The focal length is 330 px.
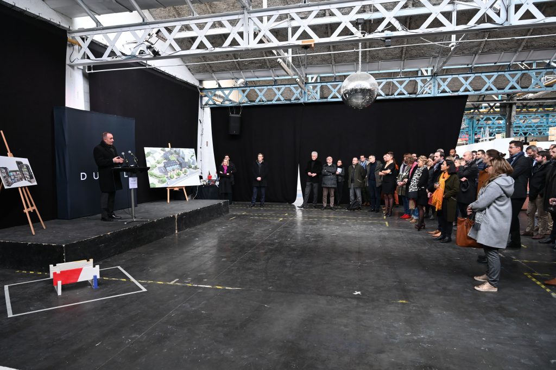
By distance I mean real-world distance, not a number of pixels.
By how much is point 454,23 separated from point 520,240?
3.21m

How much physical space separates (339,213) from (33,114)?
6195 millimetres

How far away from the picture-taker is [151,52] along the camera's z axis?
5.54 m

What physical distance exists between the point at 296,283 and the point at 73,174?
13.6 ft

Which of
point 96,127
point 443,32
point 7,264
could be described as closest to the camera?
point 7,264

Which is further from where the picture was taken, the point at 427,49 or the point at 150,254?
the point at 427,49

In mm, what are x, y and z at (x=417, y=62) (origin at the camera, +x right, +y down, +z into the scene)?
(3615, -3159, 8625)

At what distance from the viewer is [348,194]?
989 centimetres

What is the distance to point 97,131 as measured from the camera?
5816 millimetres

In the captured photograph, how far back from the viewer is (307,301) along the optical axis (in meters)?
2.85

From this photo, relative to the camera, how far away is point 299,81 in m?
8.49

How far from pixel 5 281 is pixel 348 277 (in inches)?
138

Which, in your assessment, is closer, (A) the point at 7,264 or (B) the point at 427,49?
(A) the point at 7,264

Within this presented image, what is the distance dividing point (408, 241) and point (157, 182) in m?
5.26

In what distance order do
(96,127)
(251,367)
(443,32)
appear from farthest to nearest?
1. (96,127)
2. (443,32)
3. (251,367)

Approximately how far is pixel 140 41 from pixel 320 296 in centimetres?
498

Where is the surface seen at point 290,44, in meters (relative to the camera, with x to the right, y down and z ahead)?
(0.18, -2.09, 4.97)

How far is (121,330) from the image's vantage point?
2.36 metres

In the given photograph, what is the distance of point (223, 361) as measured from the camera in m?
1.99

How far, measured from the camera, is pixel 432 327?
2400 mm

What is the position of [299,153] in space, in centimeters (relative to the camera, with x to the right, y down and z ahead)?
(67, -96, 1016)

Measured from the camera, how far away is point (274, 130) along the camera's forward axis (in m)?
10.3
